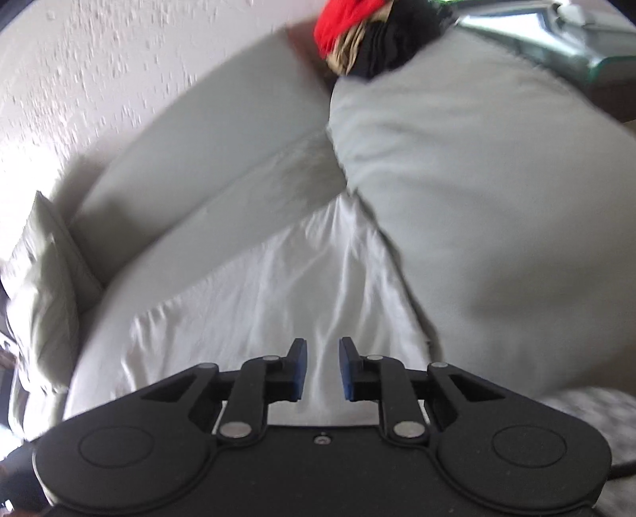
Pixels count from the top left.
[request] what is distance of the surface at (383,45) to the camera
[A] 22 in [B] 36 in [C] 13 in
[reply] C
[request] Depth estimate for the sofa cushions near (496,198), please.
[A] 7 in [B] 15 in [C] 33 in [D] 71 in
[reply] A
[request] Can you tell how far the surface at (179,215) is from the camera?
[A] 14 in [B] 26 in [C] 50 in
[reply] B
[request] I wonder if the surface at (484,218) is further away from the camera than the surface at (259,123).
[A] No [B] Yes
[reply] A
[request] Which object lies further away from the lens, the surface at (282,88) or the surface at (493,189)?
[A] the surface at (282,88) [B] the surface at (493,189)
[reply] A
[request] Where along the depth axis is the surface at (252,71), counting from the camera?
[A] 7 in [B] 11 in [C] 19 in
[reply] C
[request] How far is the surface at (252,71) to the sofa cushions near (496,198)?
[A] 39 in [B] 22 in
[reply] B
